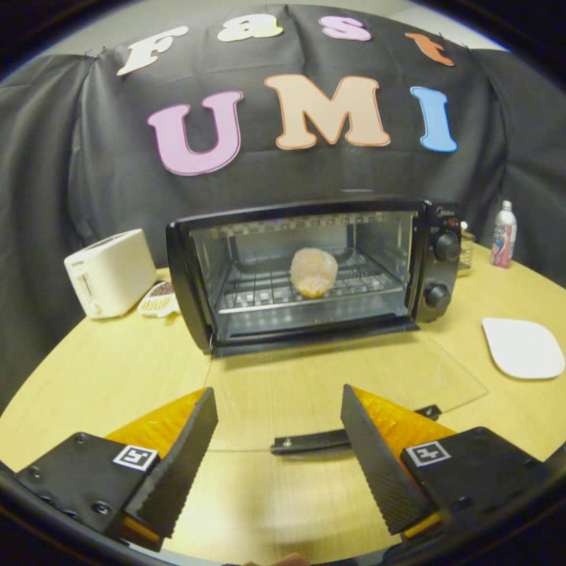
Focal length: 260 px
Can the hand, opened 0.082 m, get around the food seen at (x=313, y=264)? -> yes
